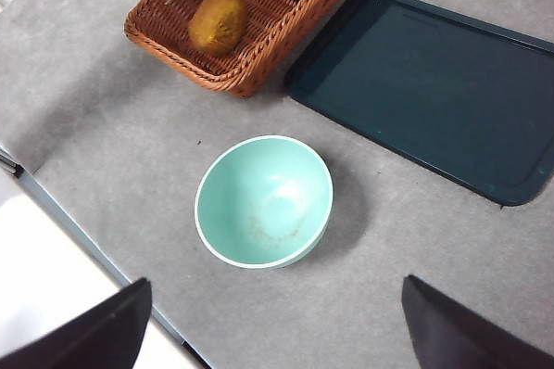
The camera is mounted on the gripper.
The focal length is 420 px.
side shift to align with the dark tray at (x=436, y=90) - right: 15.1 centimetres
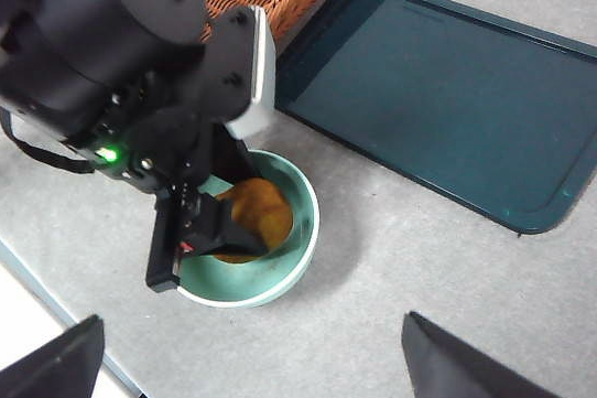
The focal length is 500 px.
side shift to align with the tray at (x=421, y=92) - right: 13.7 centimetres
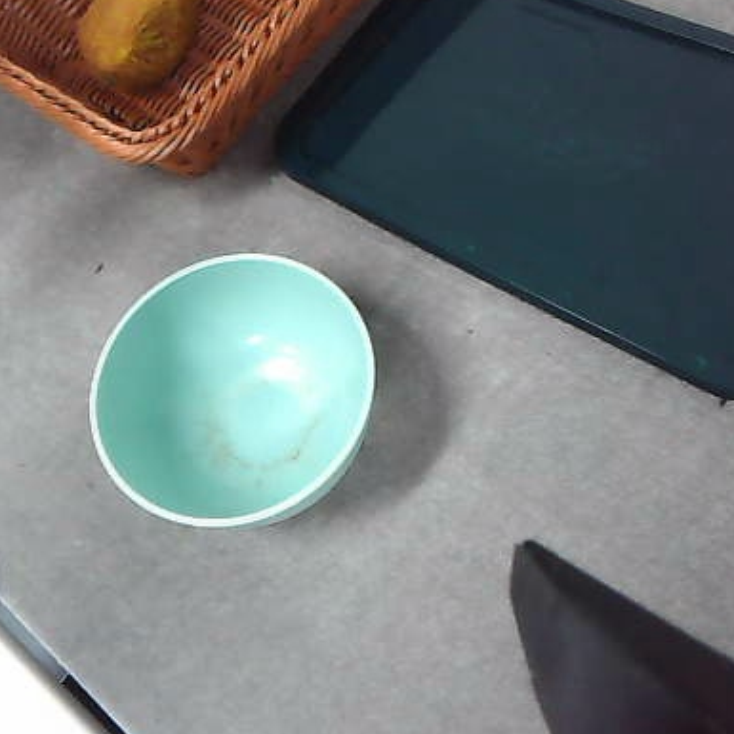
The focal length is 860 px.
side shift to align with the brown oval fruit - left: 6.0 centimetres
